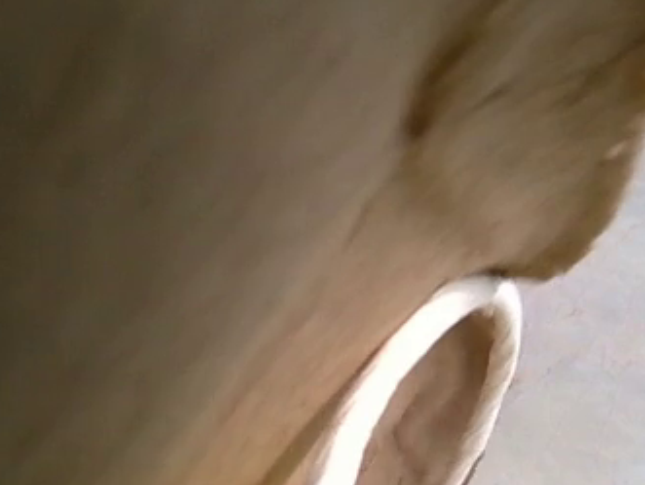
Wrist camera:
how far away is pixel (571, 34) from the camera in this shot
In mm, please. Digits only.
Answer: 69
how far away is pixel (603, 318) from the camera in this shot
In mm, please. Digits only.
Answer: 530
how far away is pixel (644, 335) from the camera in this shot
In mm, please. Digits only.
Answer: 518
